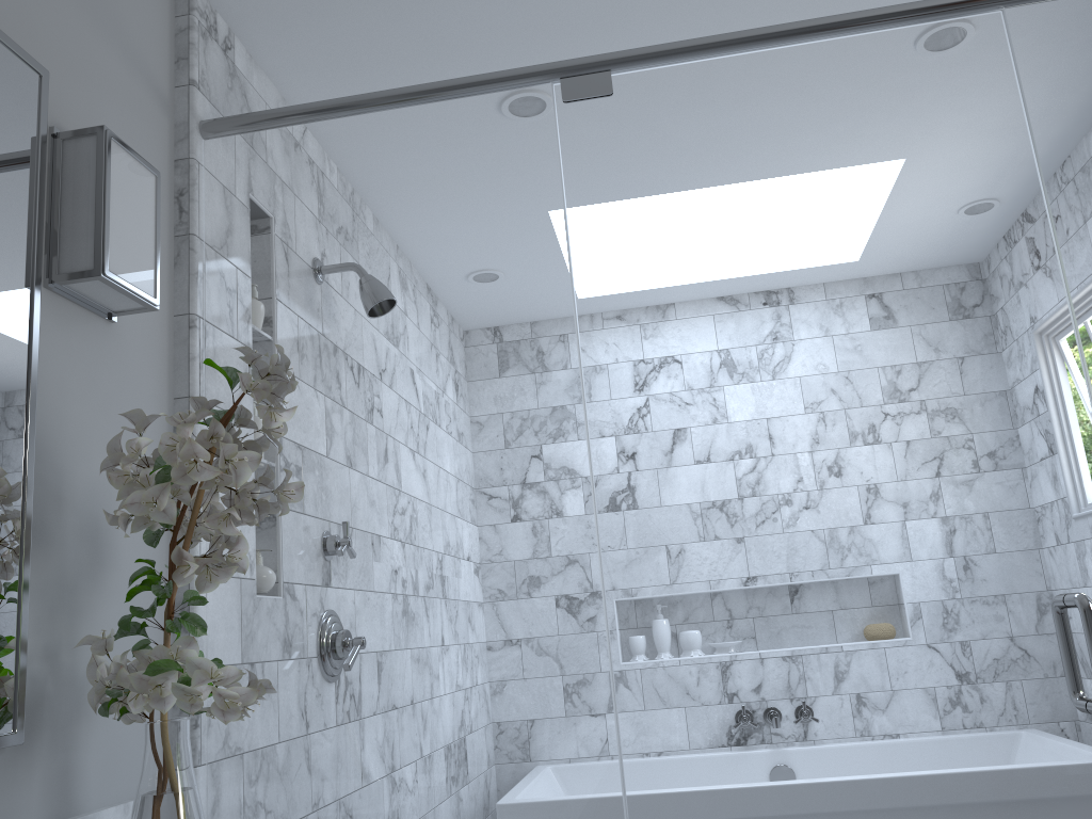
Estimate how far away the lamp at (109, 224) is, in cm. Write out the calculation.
Edge pixels: (103, 125), (103, 316)
True size ~ 30.7 cm
Size in the image = 316 - 125 = 191 px
Focal length ~ 950 px
Depth = focal length * true size / size in the image = 950 * 30.7 / 191 = 152.7 cm
